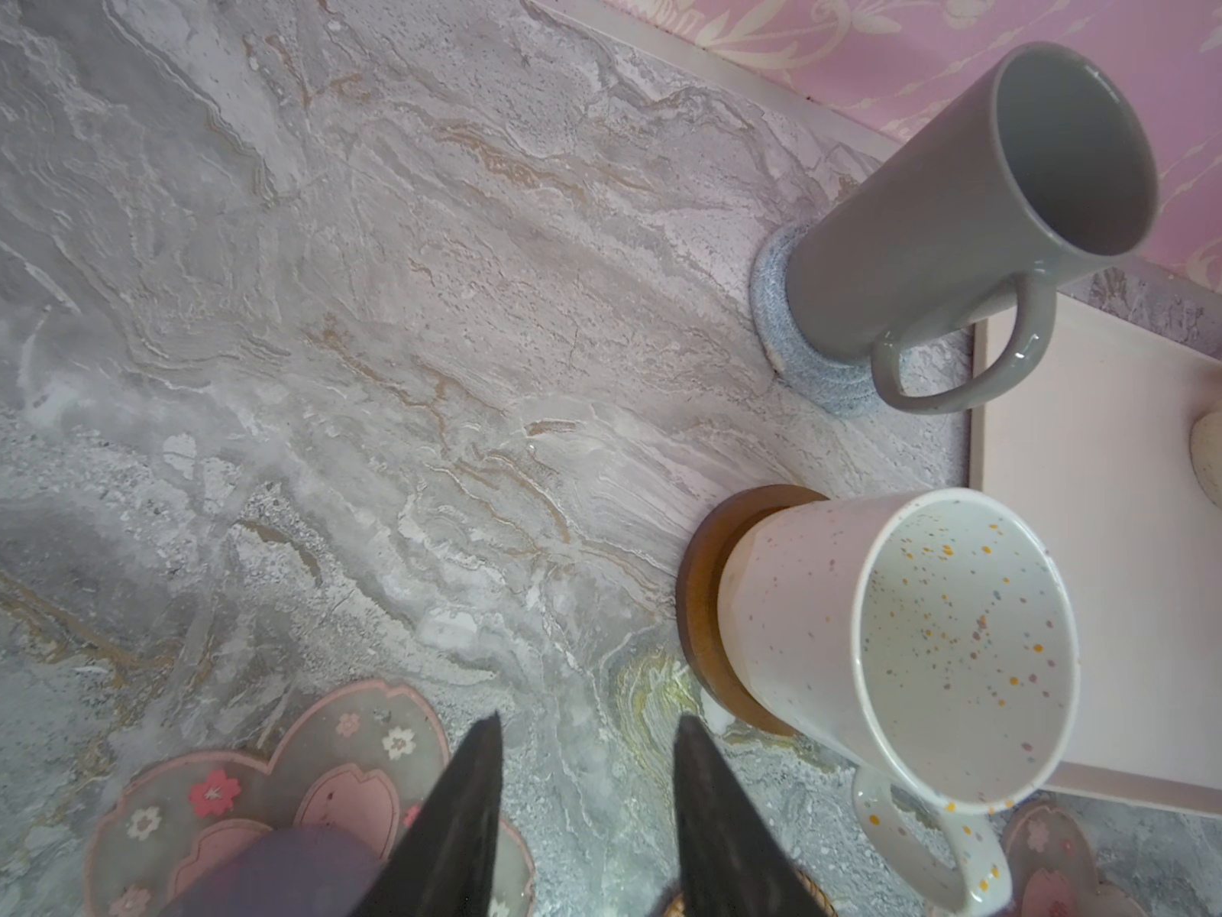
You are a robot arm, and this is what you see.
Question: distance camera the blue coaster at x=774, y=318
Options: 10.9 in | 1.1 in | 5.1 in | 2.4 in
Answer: 10.9 in

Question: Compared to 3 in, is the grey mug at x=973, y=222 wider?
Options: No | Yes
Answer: Yes

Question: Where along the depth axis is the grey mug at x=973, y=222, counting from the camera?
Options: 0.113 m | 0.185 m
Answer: 0.185 m

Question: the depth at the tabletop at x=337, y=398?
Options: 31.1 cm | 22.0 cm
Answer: 22.0 cm

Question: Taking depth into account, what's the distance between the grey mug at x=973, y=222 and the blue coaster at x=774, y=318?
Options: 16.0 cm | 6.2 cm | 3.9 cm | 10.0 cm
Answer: 10.0 cm

